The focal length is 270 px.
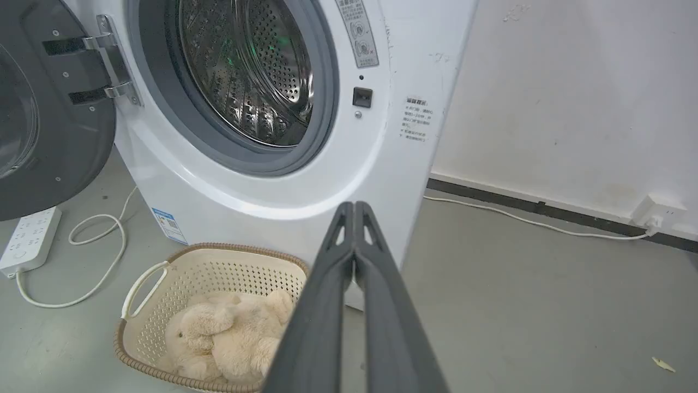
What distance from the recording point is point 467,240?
78.9 cm

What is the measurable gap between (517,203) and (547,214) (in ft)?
0.326

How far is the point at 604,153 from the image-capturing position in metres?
0.702

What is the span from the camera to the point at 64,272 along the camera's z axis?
0.657 metres

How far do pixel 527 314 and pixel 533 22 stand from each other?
2.259ft

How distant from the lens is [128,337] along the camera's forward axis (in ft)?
1.369

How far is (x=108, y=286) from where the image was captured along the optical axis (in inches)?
24.87

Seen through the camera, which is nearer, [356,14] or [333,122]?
[356,14]

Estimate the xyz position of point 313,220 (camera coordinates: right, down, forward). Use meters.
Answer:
(-0.054, 0.045, 0.449)

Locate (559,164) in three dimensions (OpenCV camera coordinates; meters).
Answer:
(0.625, -0.086, 0.761)

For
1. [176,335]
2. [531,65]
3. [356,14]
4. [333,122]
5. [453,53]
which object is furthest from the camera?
[531,65]

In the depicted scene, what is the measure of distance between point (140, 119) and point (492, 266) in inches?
34.82

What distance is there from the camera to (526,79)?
2.213 ft

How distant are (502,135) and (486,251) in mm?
343

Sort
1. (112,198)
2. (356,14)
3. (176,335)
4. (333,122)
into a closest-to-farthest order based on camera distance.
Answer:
(356,14) < (333,122) < (176,335) < (112,198)

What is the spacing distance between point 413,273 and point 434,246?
0.396 feet

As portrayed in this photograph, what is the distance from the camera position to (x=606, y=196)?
764mm

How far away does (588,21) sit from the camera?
1.853ft

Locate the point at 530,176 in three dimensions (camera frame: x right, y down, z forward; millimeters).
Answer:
(574, -52, 812)

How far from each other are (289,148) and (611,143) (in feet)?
2.758

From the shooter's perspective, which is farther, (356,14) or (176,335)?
(176,335)

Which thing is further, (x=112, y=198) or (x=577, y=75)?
(x=112, y=198)

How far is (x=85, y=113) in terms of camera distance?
0.413m
